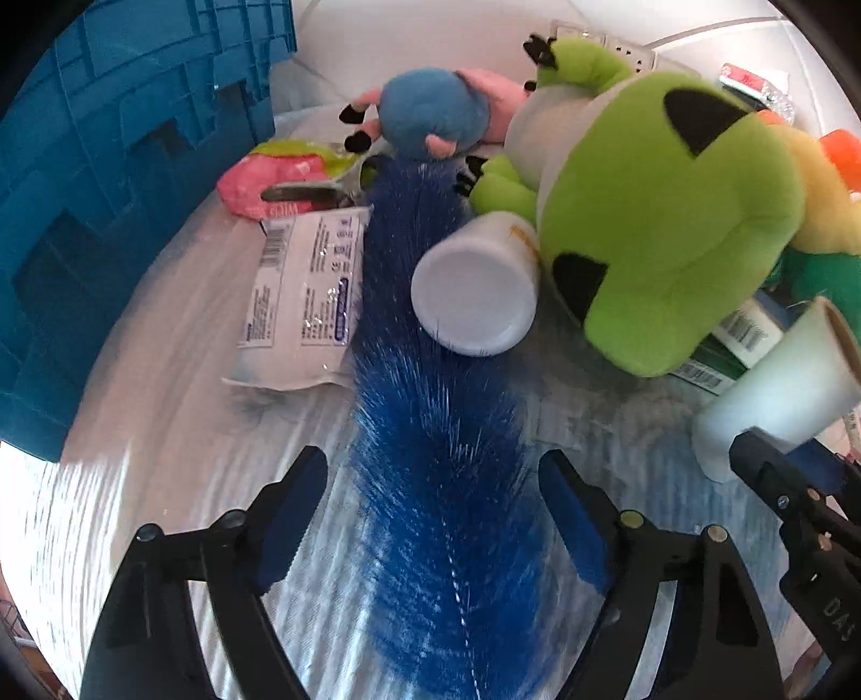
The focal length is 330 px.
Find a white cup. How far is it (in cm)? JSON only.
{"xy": [474, 286], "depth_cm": 10.2}
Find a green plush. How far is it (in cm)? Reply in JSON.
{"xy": [662, 226], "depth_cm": 7.1}
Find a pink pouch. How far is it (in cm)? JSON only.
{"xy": [275, 178], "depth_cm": 19.8}
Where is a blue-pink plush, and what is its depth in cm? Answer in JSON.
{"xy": [436, 113], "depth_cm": 21.4}
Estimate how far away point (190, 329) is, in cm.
16.9
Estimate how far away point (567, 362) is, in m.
0.15
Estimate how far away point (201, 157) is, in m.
0.22
